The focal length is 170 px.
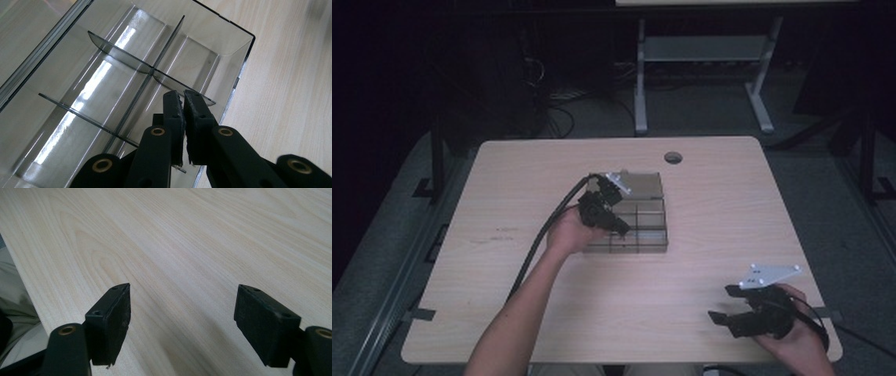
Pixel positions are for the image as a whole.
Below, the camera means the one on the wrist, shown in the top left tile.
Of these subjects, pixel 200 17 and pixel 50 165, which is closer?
pixel 50 165

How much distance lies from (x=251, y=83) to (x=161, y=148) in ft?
0.519

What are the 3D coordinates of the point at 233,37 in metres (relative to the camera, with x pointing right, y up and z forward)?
(0.062, 0.051, 0.153)

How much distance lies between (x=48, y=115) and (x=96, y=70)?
0.055 m

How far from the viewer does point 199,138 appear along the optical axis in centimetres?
7.9

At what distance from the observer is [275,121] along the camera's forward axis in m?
0.179

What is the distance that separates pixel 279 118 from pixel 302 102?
3.9 centimetres

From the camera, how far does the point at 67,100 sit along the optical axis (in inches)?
5.71

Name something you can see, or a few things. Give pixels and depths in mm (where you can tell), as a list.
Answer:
- thin divider (178, 83): 145 mm
- clear divided box (118, 78)

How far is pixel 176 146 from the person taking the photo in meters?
0.080

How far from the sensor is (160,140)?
0.066 m

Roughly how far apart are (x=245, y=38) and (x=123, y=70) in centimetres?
11.3

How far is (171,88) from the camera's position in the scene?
162 millimetres

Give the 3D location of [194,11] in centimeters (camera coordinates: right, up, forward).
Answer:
(2.6, 7.3, 14.9)

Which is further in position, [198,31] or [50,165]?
[198,31]

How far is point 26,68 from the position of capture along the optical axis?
104 millimetres

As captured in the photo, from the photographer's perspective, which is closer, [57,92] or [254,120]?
[57,92]

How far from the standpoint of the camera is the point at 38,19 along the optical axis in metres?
0.157
